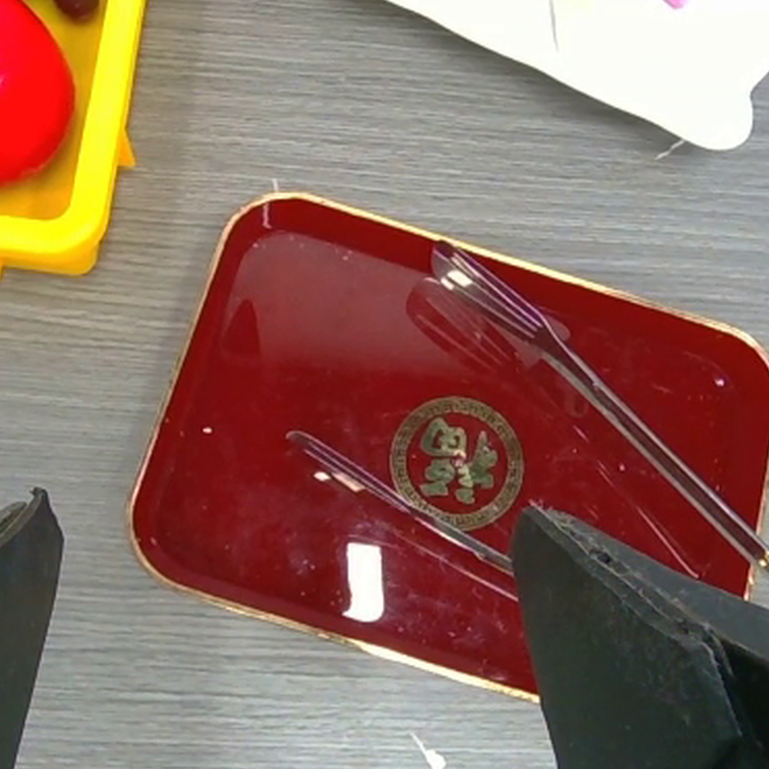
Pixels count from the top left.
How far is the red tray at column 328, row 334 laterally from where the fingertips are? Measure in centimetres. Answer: 1.3 centimetres to the right.
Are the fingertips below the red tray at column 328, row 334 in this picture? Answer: Yes.
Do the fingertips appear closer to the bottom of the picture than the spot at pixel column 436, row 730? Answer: No.
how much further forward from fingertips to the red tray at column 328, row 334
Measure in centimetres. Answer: 16.7 centimetres.
